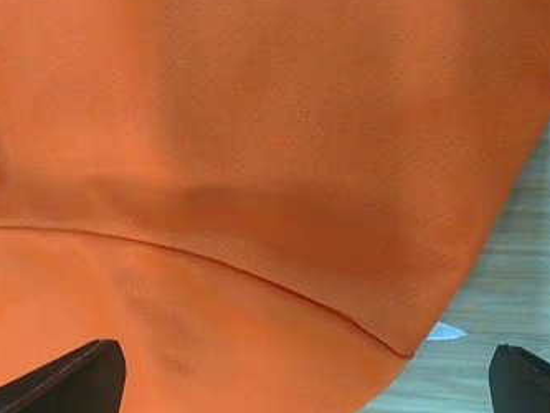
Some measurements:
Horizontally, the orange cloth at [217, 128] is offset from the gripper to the left.
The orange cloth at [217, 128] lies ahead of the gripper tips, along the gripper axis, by 0.058 meters.
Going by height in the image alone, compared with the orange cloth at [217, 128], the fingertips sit lower.
